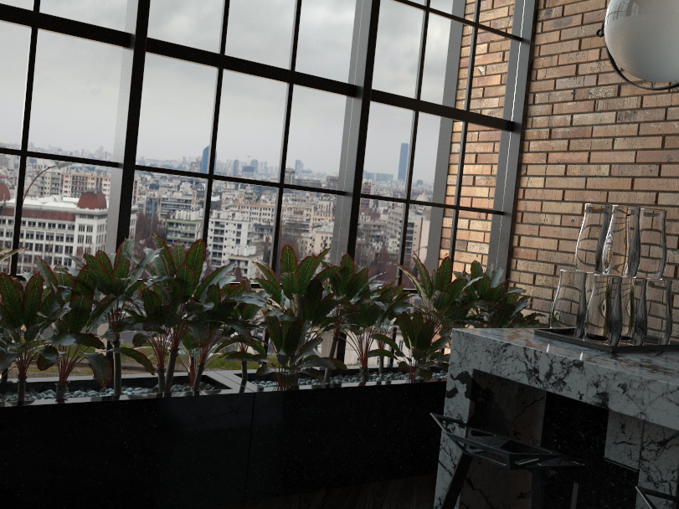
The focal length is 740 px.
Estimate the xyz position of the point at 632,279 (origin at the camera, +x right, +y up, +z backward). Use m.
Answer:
(0.86, -0.07, -2.22)

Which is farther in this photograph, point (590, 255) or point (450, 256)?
point (450, 256)

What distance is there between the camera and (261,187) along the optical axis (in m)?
3.62

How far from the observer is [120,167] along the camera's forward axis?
315 centimetres

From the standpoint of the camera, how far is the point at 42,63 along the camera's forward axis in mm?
2967

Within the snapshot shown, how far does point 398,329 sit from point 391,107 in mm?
1205

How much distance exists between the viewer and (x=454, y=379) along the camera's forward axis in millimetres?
2248

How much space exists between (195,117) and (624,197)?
90.0 inches

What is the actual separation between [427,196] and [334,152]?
2.29ft

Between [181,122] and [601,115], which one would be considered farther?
[601,115]

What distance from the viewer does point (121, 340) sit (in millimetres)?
3278

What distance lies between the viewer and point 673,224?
3768mm

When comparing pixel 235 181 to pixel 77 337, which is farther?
pixel 235 181

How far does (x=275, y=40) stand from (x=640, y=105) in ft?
6.39

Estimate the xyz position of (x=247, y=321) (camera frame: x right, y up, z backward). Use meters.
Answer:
(-0.40, -0.29, -3.18)

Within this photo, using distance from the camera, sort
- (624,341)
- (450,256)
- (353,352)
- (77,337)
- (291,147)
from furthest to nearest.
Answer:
(450,256), (353,352), (291,147), (77,337), (624,341)

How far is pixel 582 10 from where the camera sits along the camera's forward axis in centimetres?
427

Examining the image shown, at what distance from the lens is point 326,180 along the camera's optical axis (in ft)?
12.6

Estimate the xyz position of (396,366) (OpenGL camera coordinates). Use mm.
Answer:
(297, -585, -3912)

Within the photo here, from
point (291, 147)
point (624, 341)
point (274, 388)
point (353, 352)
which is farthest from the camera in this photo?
point (353, 352)

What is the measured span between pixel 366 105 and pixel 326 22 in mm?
462

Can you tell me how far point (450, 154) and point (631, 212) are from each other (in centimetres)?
221

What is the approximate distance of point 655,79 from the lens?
83.6 inches
